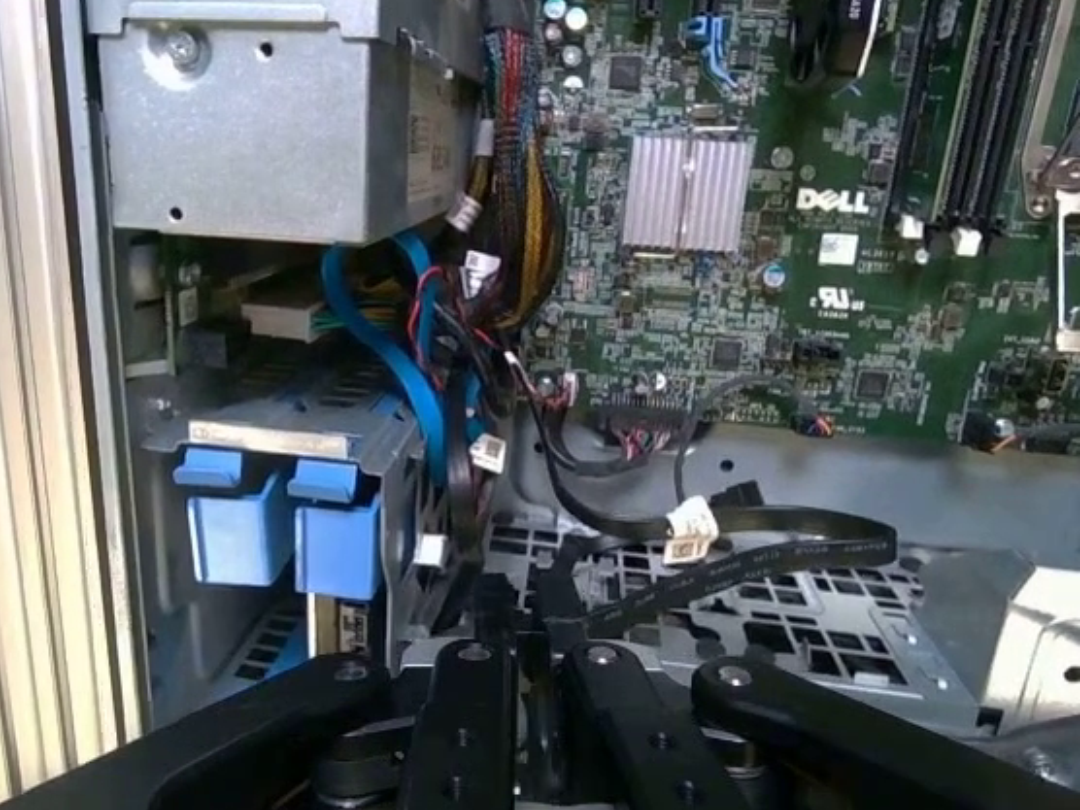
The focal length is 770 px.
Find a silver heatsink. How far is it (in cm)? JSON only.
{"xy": [688, 183], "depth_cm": 28.5}
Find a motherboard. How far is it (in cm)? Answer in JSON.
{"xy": [896, 146], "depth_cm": 27.7}
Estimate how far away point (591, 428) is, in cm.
33.5
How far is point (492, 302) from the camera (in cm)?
25.8
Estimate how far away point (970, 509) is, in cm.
32.3
